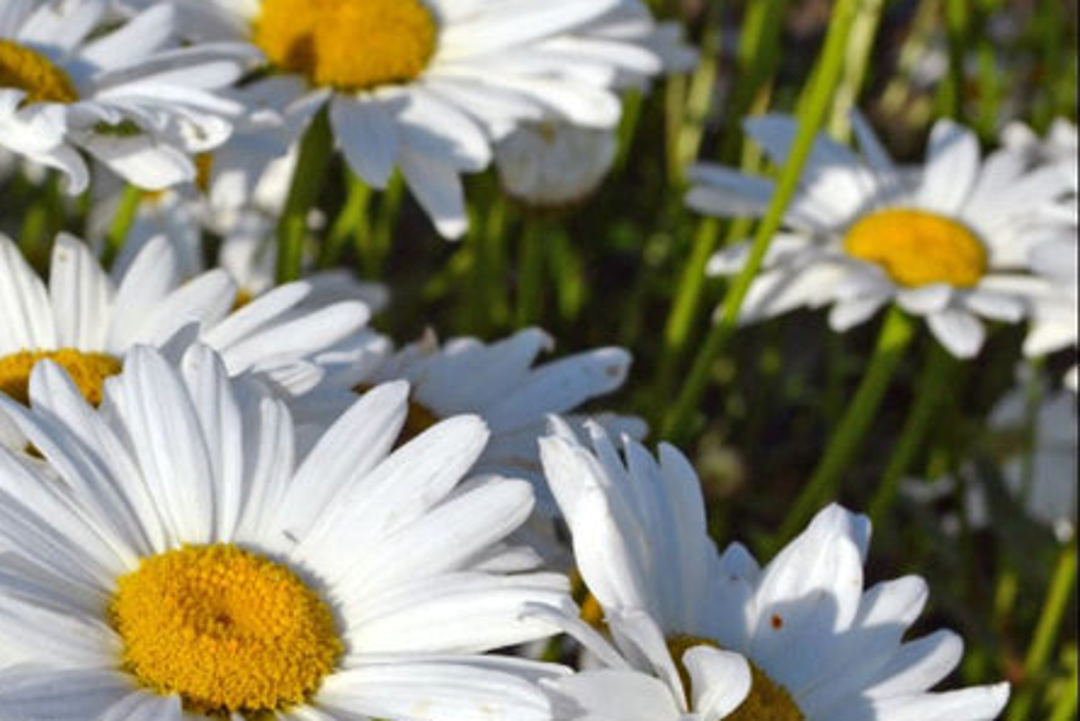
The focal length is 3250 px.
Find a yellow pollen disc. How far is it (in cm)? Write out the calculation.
Pixel: (224, 629)
Edges: (110, 603), (338, 659)
Apparent size = sqrt((338 - 110)^2 + (659 - 603)^2) = 235 px
True size ≈ 2.1 cm
Depth = focal length * true size / apparent size = 3250 * 2.1 / 235 = 29.0 cm
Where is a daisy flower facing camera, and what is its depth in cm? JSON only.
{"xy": [234, 615], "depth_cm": 29.1}
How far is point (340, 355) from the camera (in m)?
0.33
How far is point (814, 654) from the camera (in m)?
0.30
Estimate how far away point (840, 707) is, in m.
0.30
